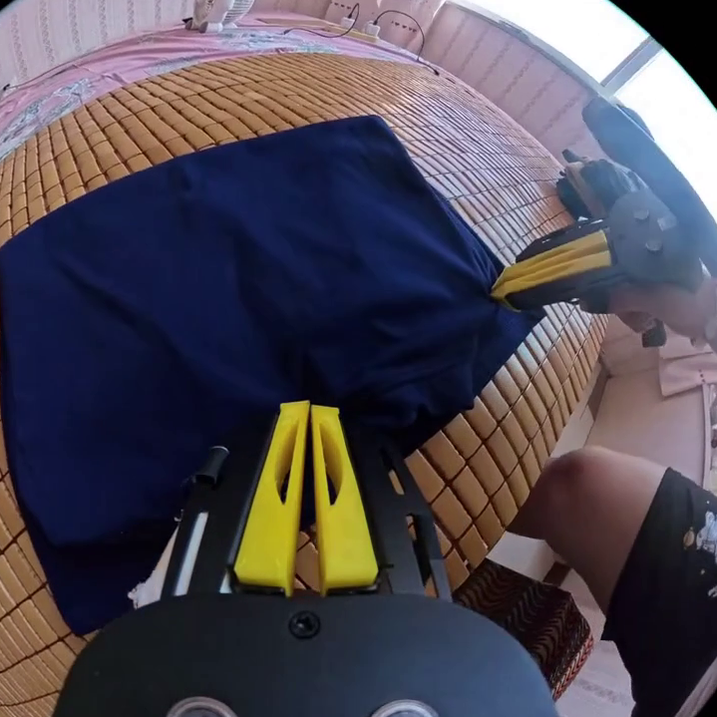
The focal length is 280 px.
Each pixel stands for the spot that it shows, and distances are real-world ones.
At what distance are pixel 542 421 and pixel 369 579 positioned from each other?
0.947ft

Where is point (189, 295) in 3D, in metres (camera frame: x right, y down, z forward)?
(-0.115, -0.048, 0.171)

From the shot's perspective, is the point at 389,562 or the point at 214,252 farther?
the point at 214,252

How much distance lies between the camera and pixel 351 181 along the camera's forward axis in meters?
0.251

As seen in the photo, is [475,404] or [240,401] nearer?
[240,401]

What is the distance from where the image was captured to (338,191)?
240 millimetres

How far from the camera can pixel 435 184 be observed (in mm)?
323

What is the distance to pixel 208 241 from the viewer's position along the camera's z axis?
188 millimetres

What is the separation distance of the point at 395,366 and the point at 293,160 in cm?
22.6

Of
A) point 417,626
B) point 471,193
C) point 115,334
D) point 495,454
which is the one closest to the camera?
point 417,626

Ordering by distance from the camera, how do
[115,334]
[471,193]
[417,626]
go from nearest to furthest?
[417,626], [115,334], [471,193]

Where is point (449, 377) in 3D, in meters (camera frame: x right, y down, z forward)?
(0.071, 0.013, 0.215)

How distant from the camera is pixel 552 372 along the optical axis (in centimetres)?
29.2

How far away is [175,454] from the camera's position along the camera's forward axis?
14.3cm

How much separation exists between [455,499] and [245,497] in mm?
183

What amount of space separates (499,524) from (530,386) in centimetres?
14.1

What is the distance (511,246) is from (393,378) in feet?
0.953

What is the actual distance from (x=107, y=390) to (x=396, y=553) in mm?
190

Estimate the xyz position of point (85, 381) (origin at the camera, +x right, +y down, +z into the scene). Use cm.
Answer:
(-17.8, 0.7, 12.7)

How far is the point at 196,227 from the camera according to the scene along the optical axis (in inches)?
7.40

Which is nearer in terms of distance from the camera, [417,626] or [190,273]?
[417,626]

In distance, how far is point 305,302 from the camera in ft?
0.635

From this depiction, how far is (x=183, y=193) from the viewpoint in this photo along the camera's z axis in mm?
192
